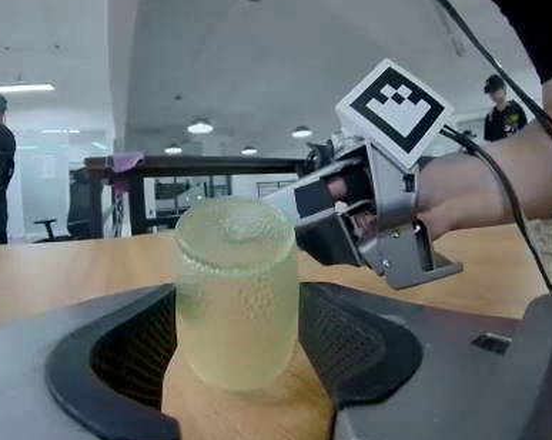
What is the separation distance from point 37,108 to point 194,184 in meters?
5.027

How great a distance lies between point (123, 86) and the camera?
193.9 centimetres

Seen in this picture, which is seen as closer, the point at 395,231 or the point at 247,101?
the point at 395,231

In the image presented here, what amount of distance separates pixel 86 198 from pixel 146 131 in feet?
14.768

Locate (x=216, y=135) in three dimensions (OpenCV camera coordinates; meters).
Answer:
(-1.913, -2.743, 6.446)

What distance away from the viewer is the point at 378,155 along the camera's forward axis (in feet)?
0.454

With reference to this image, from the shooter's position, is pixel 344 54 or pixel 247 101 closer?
pixel 344 54

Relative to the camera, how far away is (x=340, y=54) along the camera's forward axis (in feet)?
11.470

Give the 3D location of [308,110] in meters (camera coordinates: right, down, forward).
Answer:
(1.046, -3.141, 5.787)

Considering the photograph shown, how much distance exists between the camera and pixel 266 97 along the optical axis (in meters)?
4.774

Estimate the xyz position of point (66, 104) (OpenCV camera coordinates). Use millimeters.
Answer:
(-4822, -2558, 3053)

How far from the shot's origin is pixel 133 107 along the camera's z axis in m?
3.864

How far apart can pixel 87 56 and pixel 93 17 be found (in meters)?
1.011

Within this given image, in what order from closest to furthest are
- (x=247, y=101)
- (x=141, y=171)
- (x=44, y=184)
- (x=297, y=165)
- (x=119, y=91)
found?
1. (x=141, y=171)
2. (x=297, y=165)
3. (x=119, y=91)
4. (x=44, y=184)
5. (x=247, y=101)

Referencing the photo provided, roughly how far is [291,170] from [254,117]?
5317mm

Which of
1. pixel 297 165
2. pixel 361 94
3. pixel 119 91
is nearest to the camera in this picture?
pixel 361 94

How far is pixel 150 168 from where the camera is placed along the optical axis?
72.6cm

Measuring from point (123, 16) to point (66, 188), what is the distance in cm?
420.6

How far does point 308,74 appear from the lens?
4.053 meters

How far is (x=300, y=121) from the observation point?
21.262ft

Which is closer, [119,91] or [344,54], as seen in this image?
[119,91]

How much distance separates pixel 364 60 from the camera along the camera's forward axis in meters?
3.736

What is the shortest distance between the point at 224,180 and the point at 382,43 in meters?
6.159
